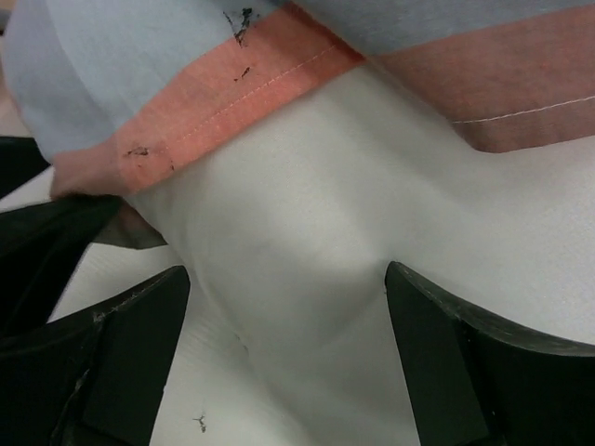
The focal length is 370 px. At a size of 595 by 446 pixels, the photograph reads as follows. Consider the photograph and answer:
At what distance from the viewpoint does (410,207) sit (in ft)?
0.462

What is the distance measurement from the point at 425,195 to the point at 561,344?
0.078m

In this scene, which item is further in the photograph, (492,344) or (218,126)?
(218,126)

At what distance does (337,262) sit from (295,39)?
83 mm

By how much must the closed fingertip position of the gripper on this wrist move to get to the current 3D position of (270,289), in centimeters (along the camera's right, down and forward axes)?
(-0.7, 0.8, 0.7)

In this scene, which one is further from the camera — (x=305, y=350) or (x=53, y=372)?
(x=305, y=350)

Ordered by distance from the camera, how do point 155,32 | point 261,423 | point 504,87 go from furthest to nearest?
point 261,423 → point 155,32 → point 504,87

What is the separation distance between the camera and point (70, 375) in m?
0.074

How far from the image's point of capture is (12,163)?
17.1 cm

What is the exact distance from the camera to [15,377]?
60 mm

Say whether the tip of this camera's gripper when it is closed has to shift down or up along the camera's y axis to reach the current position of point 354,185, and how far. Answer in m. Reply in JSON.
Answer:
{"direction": "up", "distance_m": 0.035}

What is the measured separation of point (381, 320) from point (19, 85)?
189 mm

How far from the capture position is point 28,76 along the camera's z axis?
15.7cm

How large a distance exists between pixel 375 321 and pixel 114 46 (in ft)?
0.489

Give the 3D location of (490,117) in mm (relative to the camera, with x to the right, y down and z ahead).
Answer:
(53, -30, 100)

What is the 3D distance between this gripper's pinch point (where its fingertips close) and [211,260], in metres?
0.036

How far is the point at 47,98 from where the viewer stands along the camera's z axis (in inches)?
6.08

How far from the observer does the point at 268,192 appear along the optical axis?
0.469ft

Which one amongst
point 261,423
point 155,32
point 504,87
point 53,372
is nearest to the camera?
point 53,372

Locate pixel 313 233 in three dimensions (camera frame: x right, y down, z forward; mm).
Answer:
(6, 3, 145)

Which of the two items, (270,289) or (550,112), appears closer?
(550,112)

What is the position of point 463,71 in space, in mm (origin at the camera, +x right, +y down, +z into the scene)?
(43, -41, 96)

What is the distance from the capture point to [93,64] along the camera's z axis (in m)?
0.141

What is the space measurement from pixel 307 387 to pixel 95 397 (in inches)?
4.52

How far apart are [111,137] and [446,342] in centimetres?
13.8

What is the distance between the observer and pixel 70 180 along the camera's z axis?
0.150 metres

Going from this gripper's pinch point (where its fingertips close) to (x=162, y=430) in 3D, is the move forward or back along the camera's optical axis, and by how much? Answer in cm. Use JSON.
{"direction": "forward", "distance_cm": 13.0}
